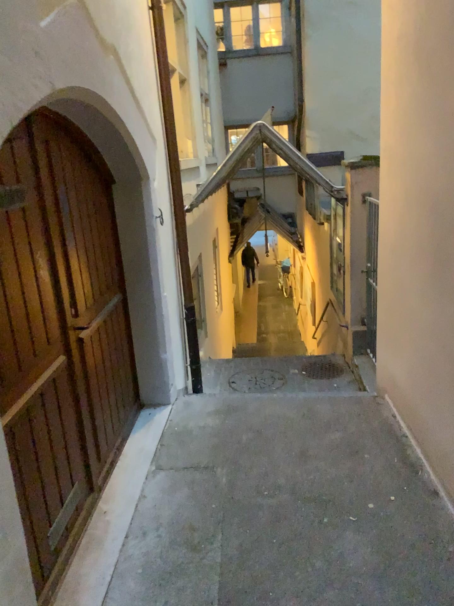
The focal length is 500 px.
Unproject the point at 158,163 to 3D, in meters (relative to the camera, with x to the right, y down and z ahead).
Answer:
(-0.55, -1.08, 4.09)

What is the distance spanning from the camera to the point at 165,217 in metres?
4.21

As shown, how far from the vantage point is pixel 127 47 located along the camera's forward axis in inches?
121

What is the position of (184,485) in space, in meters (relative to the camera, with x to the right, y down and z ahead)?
(-0.25, 1.12, 2.97)

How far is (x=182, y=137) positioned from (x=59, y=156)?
2.33m

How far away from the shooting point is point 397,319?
3.44m

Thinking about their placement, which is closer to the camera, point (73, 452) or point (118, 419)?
point (73, 452)

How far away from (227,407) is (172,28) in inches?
133

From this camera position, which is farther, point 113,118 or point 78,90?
point 113,118

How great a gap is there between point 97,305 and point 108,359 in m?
0.42

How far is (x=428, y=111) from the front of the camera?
8.72ft

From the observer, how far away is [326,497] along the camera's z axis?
110 inches

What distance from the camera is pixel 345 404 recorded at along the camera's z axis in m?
3.93

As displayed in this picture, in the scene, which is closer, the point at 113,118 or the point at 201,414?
the point at 113,118

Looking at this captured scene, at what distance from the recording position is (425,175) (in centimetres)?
275

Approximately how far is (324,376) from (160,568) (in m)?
2.57

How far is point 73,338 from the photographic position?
2.62 meters

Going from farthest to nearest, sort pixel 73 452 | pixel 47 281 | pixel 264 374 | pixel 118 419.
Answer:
1. pixel 264 374
2. pixel 118 419
3. pixel 73 452
4. pixel 47 281

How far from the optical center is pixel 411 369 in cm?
319

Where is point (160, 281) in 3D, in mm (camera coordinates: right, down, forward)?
(-516, -116, 3967)

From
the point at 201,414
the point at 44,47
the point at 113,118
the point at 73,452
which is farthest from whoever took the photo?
the point at 201,414

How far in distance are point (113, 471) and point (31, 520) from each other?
5.18ft

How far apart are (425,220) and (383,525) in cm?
164
